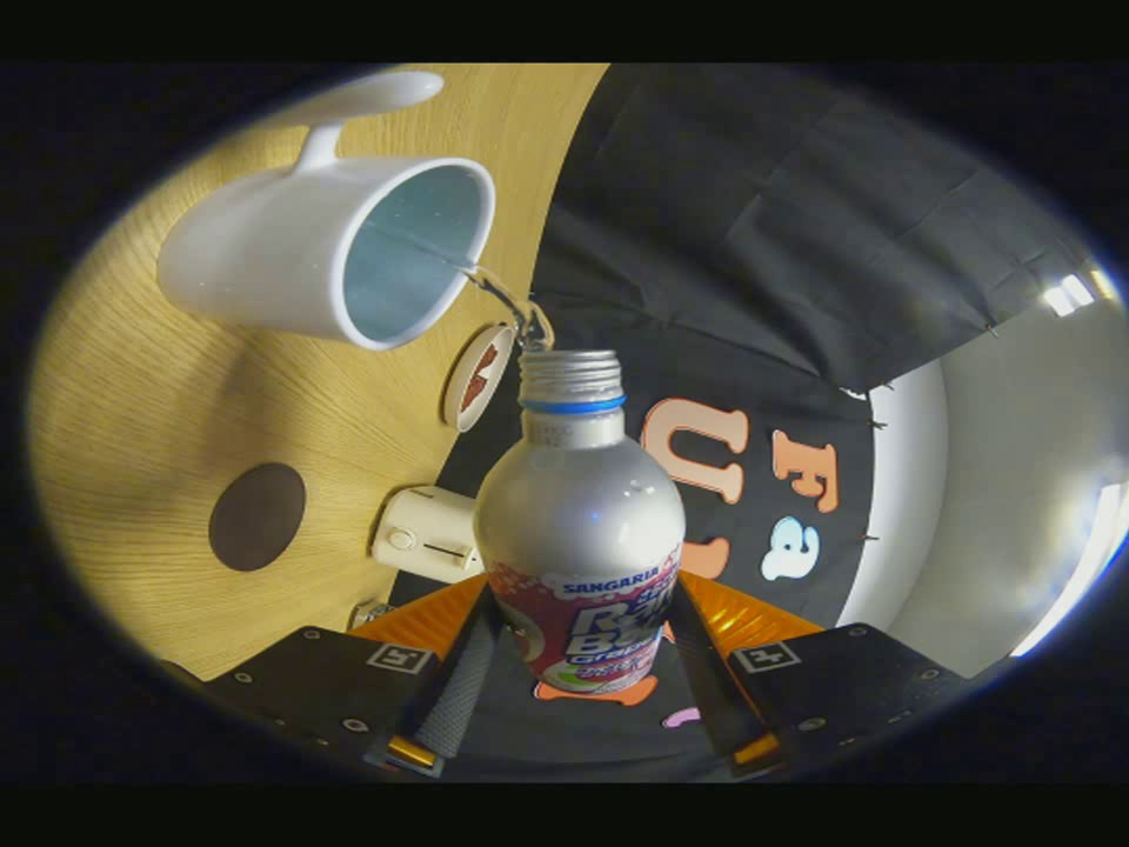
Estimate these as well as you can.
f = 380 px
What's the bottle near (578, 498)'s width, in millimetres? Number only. 59
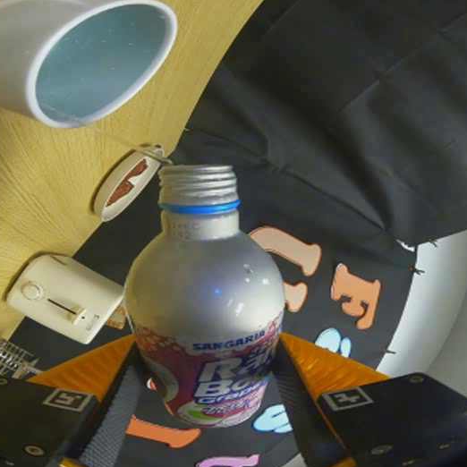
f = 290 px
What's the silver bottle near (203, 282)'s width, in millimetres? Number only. 59
